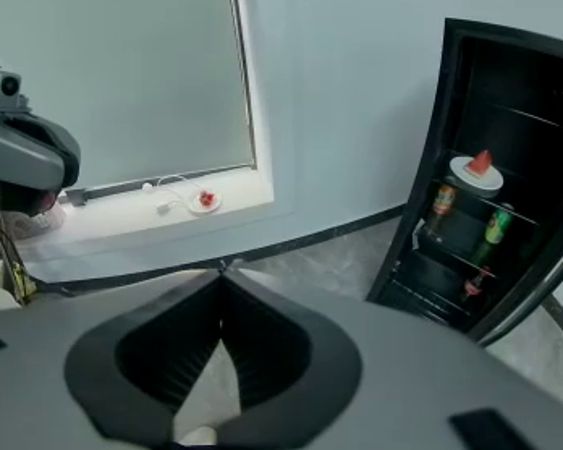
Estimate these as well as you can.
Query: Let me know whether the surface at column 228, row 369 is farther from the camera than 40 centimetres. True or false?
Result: True
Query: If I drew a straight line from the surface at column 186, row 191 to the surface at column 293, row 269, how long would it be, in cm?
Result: 61.6
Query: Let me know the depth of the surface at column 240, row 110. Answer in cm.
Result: 91.7
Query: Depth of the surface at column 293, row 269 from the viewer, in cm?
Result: 120.3
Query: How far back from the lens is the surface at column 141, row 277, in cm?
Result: 107.3
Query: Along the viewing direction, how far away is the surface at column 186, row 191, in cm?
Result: 104.6
